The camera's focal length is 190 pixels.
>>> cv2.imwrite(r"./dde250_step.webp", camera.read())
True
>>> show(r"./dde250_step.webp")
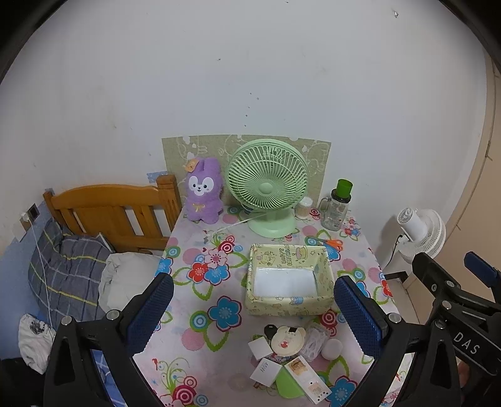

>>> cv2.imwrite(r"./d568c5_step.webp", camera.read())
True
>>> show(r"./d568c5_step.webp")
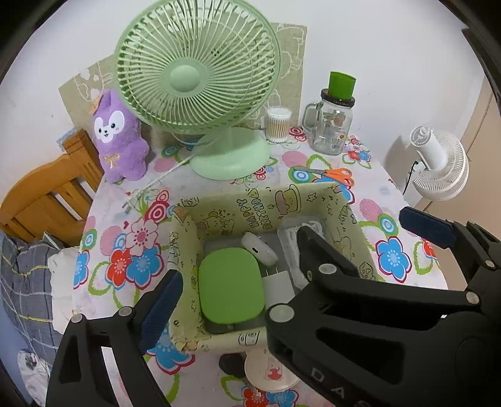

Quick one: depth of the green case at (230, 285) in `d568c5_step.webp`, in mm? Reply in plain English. The green case at (230, 285) in `d568c5_step.webp` sits 208mm from the camera.
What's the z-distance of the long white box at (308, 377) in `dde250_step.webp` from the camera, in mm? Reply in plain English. The long white box at (308, 377) in `dde250_step.webp` appears at a camera distance of 282mm.
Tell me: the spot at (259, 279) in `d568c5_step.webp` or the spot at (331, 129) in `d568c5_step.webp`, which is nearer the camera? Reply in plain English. Of the spot at (259, 279) in `d568c5_step.webp` and the spot at (331, 129) in `d568c5_step.webp`, the lower depth value goes to the spot at (259, 279) in `d568c5_step.webp`.
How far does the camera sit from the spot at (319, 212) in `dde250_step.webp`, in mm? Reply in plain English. The depth at the spot at (319, 212) in `dde250_step.webp` is 756mm.
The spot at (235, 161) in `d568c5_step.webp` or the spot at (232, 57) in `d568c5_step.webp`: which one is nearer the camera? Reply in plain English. Weighing the spot at (235, 161) in `d568c5_step.webp` against the spot at (232, 57) in `d568c5_step.webp` for camera distance, the nearer is the spot at (232, 57) in `d568c5_step.webp`.
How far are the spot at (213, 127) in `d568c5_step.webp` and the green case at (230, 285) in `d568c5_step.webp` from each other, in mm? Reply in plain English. distance from the spot at (213, 127) in `d568c5_step.webp` to the green case at (230, 285) in `d568c5_step.webp` is roughly 217mm
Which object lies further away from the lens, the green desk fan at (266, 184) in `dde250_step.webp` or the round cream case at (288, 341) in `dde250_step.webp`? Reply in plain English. Of the green desk fan at (266, 184) in `dde250_step.webp` and the round cream case at (288, 341) in `dde250_step.webp`, the one sitting further away is the green desk fan.
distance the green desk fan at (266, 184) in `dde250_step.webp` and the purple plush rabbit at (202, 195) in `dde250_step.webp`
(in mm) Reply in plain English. Measured in 3D, the distance from the green desk fan at (266, 184) in `dde250_step.webp` to the purple plush rabbit at (202, 195) in `dde250_step.webp` is 256mm.
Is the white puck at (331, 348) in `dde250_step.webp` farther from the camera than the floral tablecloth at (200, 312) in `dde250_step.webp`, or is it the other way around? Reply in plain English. Between the white puck at (331, 348) in `dde250_step.webp` and the floral tablecloth at (200, 312) in `dde250_step.webp`, the greater distance from the camera belongs to the floral tablecloth.
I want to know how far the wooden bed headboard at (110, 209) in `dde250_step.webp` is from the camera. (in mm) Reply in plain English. The depth at the wooden bed headboard at (110, 209) in `dde250_step.webp` is 728mm.
